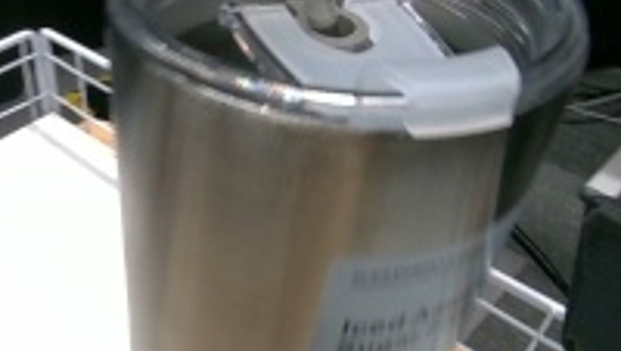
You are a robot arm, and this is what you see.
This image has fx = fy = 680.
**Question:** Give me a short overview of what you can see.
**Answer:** A shiny metal tumbler with a clear lid and a pale flip tab fills most of the view, with a printed label on its side. Behind it are white wire bars and a bright white flat surface, and a dark object sits at the right edge. The image is rather blurry.

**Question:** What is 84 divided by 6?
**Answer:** 84 divided by 6 is 14.

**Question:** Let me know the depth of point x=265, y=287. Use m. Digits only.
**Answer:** 0.122

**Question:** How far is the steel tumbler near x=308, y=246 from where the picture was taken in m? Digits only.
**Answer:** 0.115

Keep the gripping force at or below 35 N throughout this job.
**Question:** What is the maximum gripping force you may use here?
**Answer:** The maximum gripping force is 35 N.

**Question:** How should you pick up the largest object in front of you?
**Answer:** Grip it firmly around its smooth body and keep it upright, rather than lifting it by the lid.

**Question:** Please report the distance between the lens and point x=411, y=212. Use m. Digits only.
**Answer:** 0.113

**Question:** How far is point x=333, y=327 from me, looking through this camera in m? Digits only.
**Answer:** 0.129

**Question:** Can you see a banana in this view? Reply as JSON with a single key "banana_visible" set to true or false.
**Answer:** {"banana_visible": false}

